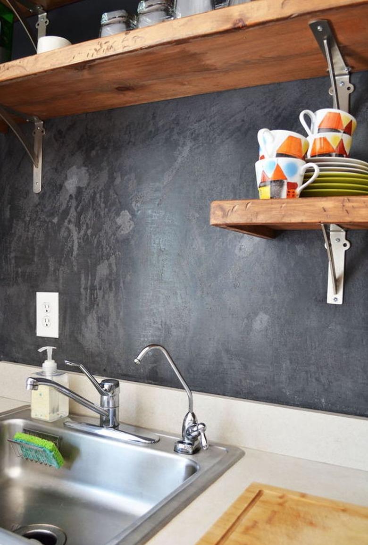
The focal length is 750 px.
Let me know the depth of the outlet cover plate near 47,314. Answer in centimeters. 193.5 cm from the camera.
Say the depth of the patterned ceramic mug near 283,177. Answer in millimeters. 1358 mm, roughly.
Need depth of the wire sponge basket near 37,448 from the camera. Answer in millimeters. I'd estimate 1667 mm.
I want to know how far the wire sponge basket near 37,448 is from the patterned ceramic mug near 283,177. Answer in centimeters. Estimated: 81.4 cm.
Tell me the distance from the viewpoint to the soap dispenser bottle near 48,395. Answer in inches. It's 69.1 in away.
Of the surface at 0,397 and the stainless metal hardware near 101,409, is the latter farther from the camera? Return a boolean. False
